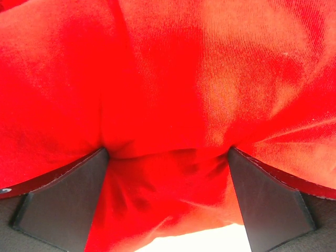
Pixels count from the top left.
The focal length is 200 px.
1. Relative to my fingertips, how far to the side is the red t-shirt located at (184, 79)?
1.3 cm to the right, roughly.
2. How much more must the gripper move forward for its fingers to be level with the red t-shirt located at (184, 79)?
I'd say 2.1 cm.
